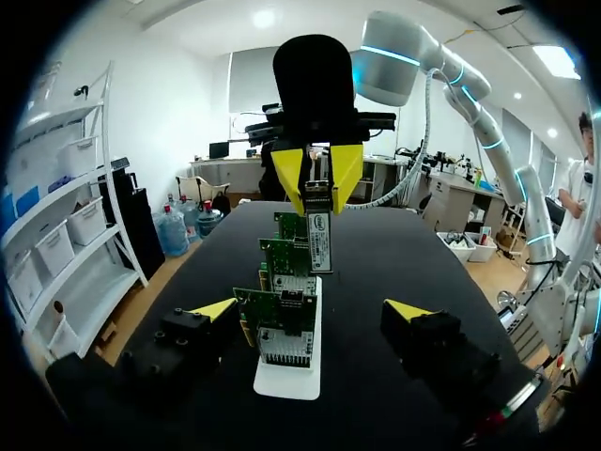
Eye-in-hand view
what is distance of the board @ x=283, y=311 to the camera About 5.5 inches
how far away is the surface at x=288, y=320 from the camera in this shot About 5.7 inches
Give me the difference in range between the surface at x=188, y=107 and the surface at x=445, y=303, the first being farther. About 66.2 inches
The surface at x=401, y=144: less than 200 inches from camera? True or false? True
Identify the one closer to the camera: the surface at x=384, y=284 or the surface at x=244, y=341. The surface at x=244, y=341
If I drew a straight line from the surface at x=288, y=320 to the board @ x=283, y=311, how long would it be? About 0.5 inches
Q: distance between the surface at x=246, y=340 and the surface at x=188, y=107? About 118.5 inches
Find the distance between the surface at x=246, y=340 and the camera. About 9.5 inches
